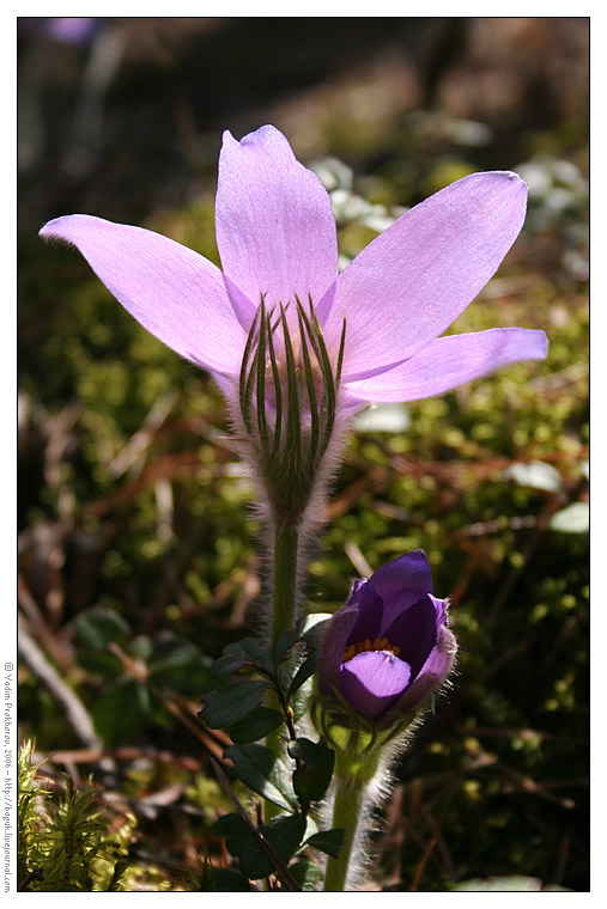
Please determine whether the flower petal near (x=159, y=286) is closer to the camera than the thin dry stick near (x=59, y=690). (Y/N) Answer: Y
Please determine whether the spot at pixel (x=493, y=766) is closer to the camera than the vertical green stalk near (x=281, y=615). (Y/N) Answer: N
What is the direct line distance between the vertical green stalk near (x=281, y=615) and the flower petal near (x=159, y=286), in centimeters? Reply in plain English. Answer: The real-world distance between the vertical green stalk near (x=281, y=615) and the flower petal near (x=159, y=286) is approximately 4.7 cm.
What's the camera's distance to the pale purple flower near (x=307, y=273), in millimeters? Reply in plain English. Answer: The z-distance from the camera to the pale purple flower near (x=307, y=273) is 149 mm.
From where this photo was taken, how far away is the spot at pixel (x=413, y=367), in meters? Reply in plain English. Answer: The camera sees the spot at pixel (x=413, y=367) at a depth of 0.148 m.
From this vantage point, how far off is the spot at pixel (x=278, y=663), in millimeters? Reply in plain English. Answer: From the lens, the spot at pixel (x=278, y=663) is about 147 mm away.
